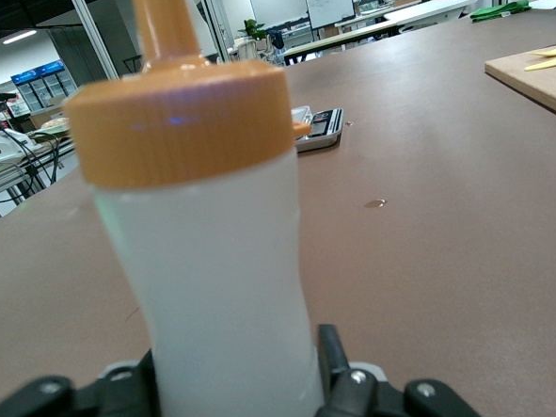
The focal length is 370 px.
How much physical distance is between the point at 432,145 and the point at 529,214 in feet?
0.582

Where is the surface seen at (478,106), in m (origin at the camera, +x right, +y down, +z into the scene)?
(0.273, -0.139, 0.493)

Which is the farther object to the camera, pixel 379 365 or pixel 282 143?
pixel 379 365

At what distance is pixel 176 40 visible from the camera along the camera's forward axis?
92 millimetres

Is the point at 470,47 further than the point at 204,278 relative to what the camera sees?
Yes

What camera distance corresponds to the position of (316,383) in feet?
0.422

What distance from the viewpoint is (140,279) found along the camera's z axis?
0.102m

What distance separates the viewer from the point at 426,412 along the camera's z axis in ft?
0.316

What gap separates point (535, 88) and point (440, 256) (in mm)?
342

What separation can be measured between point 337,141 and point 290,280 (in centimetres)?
43.5

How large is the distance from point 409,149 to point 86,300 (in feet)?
1.241

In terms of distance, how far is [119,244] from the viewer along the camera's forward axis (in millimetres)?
99

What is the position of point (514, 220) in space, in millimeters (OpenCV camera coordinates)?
(171, 9, 262)

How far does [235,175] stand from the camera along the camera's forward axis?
90 millimetres

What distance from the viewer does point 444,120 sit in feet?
1.589

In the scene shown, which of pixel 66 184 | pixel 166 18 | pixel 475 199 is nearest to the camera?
pixel 166 18

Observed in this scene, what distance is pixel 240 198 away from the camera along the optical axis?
93mm

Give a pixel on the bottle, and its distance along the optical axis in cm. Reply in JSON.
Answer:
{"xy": [214, 265], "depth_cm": 9.6}
